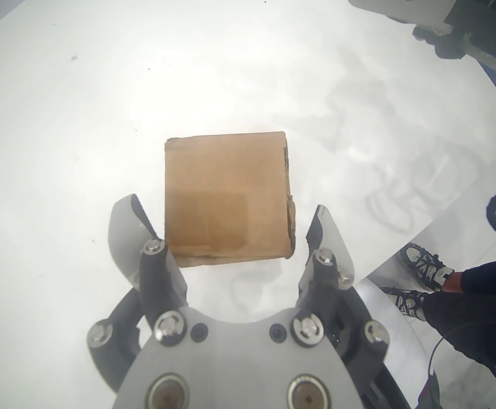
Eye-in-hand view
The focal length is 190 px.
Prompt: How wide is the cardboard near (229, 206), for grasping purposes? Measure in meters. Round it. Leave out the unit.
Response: 0.08

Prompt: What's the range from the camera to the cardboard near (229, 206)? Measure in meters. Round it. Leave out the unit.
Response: 0.11

